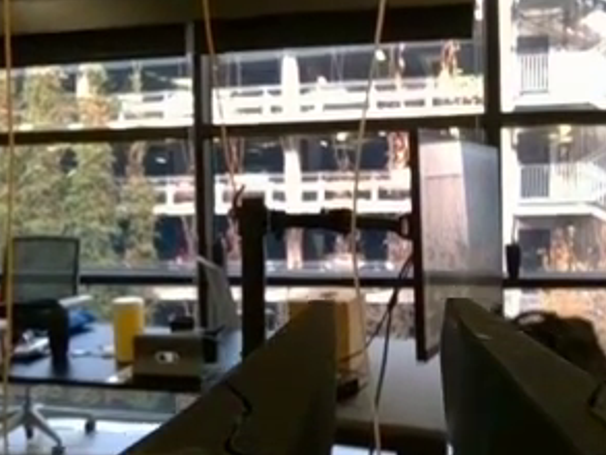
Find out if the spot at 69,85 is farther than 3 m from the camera Yes.
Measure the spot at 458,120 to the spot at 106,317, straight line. 2.00 m.
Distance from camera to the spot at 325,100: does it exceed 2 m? Yes.
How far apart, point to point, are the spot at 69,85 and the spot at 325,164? 1.56 m.
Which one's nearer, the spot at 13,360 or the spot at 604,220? The spot at 13,360.
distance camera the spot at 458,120 3.39 m.
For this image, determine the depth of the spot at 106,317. 3.28 m.
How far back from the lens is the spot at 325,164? 3.50 m.
